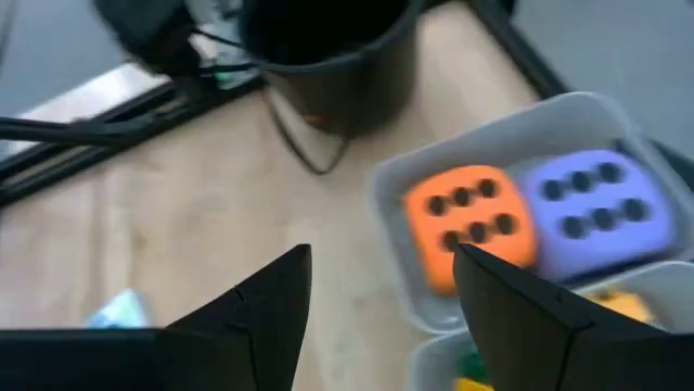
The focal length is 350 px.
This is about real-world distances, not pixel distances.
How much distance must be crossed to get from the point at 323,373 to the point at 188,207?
25.3 centimetres

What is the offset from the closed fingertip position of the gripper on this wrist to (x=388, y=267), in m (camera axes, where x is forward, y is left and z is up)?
(0.226, -0.028, -0.048)

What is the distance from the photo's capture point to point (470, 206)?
0.252 metres

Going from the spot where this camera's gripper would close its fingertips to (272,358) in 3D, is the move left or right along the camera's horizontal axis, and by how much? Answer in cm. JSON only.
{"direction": "left", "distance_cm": 2.6}

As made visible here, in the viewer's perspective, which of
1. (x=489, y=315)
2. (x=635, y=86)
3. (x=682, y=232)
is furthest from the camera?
(x=635, y=86)

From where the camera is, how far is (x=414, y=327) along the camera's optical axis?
1.013 ft

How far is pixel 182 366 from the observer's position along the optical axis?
0.039 meters

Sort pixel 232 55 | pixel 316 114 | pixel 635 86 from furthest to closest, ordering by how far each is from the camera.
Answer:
pixel 635 86, pixel 232 55, pixel 316 114

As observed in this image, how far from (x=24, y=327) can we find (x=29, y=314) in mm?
15

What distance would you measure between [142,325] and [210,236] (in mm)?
112

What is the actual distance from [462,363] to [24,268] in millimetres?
551

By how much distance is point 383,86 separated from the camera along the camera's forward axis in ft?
1.030

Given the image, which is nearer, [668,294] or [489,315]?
[489,315]

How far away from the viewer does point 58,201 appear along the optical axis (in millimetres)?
493

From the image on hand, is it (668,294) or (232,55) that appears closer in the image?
(668,294)

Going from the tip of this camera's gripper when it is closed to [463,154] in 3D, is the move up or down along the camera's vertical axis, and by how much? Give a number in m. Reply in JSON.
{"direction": "up", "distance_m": 0.054}

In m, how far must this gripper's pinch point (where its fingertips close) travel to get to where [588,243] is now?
0.186

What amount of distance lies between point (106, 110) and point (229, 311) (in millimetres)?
610

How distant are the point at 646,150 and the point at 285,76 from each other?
0.887ft

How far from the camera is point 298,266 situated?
3.39 inches

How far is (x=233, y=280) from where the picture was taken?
0.372 meters

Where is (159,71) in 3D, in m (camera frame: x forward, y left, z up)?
(0.412, 0.224, 0.150)

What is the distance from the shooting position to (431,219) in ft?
0.837

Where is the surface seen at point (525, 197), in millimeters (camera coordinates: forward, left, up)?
(250, -127, 1)

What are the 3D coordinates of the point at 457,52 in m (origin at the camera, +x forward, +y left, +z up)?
(0.413, -0.128, 0.172)

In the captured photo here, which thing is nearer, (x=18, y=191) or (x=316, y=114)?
(x=316, y=114)

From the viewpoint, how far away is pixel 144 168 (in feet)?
1.550
